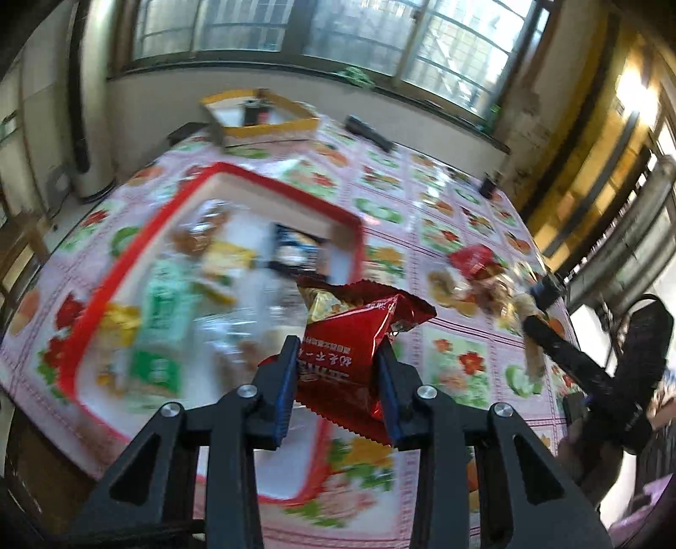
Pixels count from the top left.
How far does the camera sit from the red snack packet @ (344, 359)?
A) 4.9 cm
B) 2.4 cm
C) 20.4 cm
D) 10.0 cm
D)
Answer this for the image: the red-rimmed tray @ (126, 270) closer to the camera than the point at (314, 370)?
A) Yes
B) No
B)
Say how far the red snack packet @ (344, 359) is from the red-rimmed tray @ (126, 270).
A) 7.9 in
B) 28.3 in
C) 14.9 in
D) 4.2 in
A)
